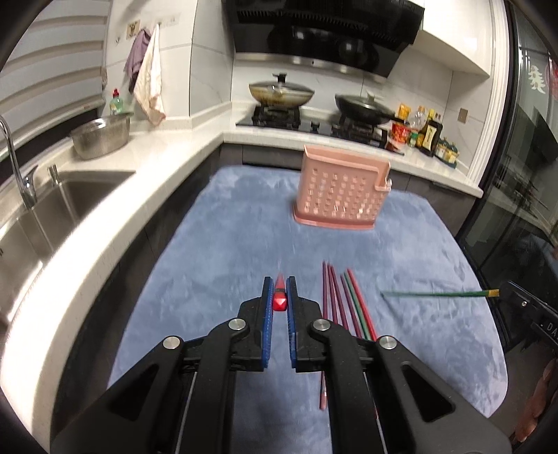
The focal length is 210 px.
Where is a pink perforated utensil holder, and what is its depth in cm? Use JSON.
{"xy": [344, 188], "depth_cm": 38.6}
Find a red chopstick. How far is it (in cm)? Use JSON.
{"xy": [353, 279], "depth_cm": 33.9}
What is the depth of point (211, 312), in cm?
27.2
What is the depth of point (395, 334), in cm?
26.4
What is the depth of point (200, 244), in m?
0.368
